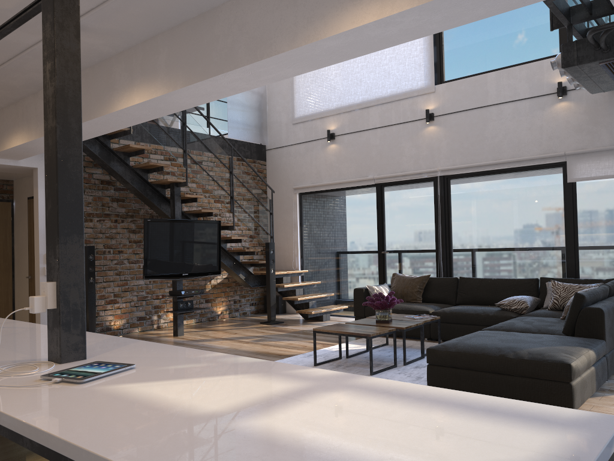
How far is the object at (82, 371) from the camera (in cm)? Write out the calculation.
Endpoints: (41, 378), (134, 365)
True size ≈ 30.8 cm
Size in the image = √((134 − 41)² + (378 − 365)²) = 94 px
Focal length ≈ 530 px
Distance = focal length × true size / size in the image = 530 × 30.8 / 94 = 173.7 cm
